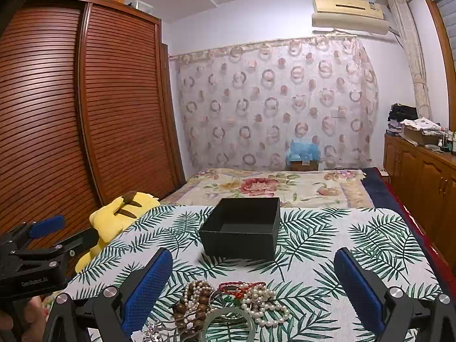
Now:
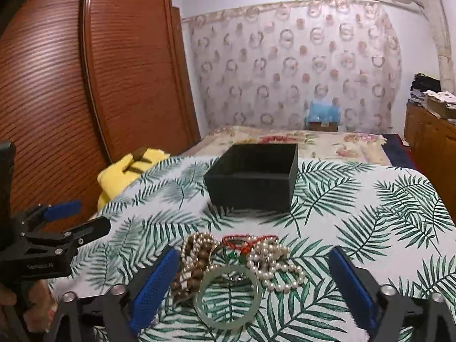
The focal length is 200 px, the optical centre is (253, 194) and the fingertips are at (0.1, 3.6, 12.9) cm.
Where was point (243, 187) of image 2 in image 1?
[233, 241]
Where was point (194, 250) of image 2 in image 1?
[194, 295]
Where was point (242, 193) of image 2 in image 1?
[232, 246]
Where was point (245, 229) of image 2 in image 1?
[237, 276]
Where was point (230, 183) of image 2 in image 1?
[221, 237]
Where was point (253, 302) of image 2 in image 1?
[248, 336]
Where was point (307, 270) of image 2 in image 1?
[291, 308]
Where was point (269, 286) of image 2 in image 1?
[260, 322]
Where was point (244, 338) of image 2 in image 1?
out of view
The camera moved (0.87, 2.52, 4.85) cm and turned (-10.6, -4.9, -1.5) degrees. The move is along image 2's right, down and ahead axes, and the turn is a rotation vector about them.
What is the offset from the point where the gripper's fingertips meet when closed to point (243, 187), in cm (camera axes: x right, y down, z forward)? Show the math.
Match in image 1: (233, 241)
Lens distortion: small
Without the rotation = (233, 241) rotated by (10.6, 4.9, 1.5) degrees = (250, 203)
Shift in y = 203 - 187 = 16 px
Pixels from centre = 203 - 194 = 9 px
Depth = (focal length · move down - pixels from centre · move ahead) / shift = (200 · 2.52 - 9 · 4.85) / 16 = (504 - 43.65) / 16 = 460.35 / 16 = 28.8 cm
Right of the camera = (x - centre x) · depth / focal length = (243 - 253) · 28.8 / 200 = -1.4 cm
Down from the camera = (y - centre y) · depth / focal length = (187 - 194) · 28.8 / 200 = -1.0 cm
Offset = (right, down, depth) - fingertips = (-1.4, -1.0, 28.8) - (0.1, 3.6, 12.9) = (-1.5, -4.6, 15.9) cm
If I closed now, would that point be between the fingertips? no
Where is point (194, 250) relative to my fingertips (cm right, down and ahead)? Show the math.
Match in image 1: (194, 295)
Lens distortion: too large to triangulate
Estimated depth ≈ 23.2 cm
Right of the camera ≈ -7.3 cm
Down from the camera ≈ 6.8 cm
Offset = (right, down, depth) - fingertips = (-7.3, 6.8, 23.2) - (0.1, 3.6, 12.9) = (-7.4, 3.2, 10.3) cm
If I closed now, would that point be between the fingertips? no
